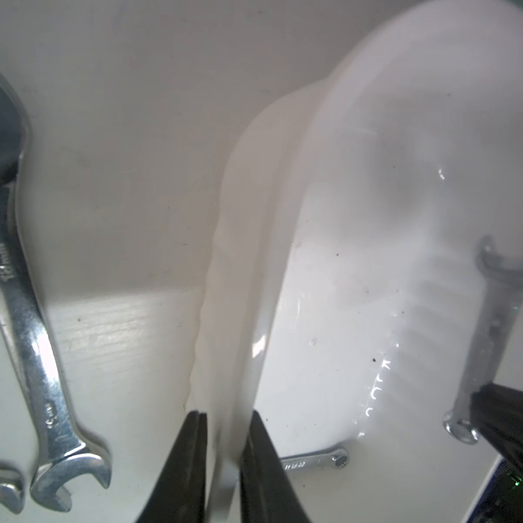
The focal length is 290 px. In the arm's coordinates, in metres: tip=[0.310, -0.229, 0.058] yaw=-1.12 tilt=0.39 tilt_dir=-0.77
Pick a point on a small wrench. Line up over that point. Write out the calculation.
Small wrench: pixel (332, 458)
Going straight down, the gripper lands at: (189, 340)
Gap right in the picture ≈ 0.095 m
Gap up in the picture ≈ -0.109 m
Picture right, in the arm's axes = (cos(yaw), sin(yaw)) = (cos(-1.12), sin(-1.12)) = (0.436, -0.900)
Picture up, in the arm's axes = (-sin(yaw), cos(yaw)) = (0.900, 0.436)
Move = gap right × picture right + gap up × picture up = 0.095 × (0.436, -0.900) + (-0.109) × (0.900, 0.436) = (-0.057, -0.133) m
New position = tip + move = (0.310, -0.229) + (-0.057, -0.133) = (0.253, -0.362) m
Length of the move = √((-0.057)² + (-0.133)²) = 0.145 m
Lined up before moving (within 0.02 m)? 0.145 ≥ 0.02, so no
